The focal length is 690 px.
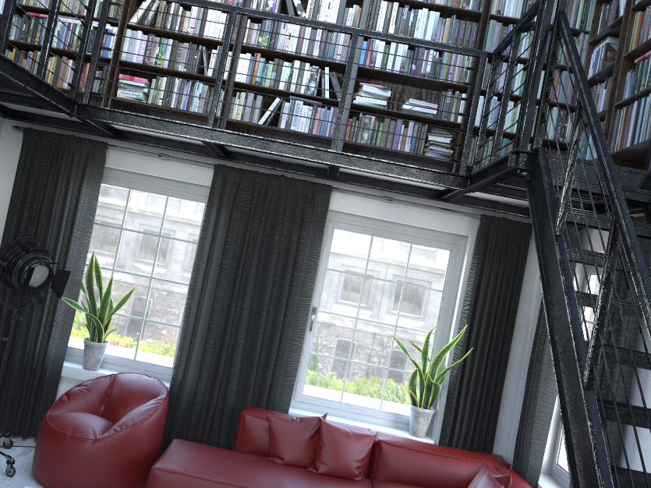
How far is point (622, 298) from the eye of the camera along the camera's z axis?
12.6ft

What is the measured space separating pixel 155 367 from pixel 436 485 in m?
2.32

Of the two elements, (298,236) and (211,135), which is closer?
(211,135)

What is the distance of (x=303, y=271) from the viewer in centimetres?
531

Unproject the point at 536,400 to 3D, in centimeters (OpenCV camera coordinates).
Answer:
(145, 108, 489)

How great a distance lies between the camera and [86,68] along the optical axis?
5179mm

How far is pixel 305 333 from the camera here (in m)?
5.39

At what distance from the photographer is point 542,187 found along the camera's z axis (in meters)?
3.17

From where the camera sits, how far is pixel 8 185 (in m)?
5.43

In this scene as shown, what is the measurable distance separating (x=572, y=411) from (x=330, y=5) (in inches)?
149

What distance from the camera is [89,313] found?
17.1ft

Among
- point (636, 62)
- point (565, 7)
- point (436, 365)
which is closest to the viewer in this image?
point (565, 7)

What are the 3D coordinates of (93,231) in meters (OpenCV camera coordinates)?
(-1.89, -0.10, 5.57)

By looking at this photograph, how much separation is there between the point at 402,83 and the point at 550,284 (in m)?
2.98

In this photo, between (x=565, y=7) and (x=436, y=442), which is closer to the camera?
(x=565, y=7)

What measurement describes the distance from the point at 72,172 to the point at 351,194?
2.20 metres

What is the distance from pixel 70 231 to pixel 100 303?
61 cm

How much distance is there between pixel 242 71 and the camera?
519 centimetres

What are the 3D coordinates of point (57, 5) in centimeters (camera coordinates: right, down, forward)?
(-156, -139, 392)

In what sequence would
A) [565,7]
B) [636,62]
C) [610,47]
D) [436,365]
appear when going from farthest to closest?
1. [436,365]
2. [610,47]
3. [636,62]
4. [565,7]

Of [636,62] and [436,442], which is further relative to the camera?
[436,442]

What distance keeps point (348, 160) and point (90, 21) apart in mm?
1934

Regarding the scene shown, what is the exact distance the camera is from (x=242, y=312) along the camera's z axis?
529 centimetres
